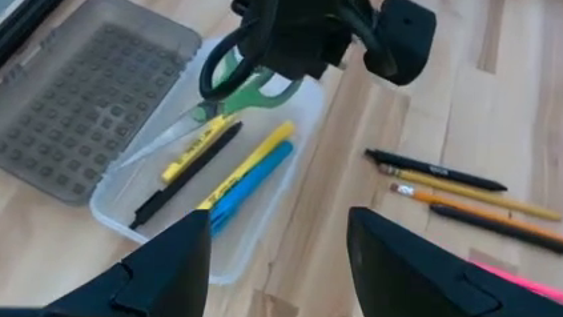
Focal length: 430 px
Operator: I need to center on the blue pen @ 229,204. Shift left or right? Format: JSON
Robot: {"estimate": "left"}
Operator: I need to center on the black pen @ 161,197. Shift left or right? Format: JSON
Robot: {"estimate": "left"}
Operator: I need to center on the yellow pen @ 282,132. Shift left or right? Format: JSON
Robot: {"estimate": "right"}
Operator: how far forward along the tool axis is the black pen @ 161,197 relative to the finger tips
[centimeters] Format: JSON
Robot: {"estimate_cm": 25}
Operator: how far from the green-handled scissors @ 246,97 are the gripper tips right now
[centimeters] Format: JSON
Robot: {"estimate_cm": 23}
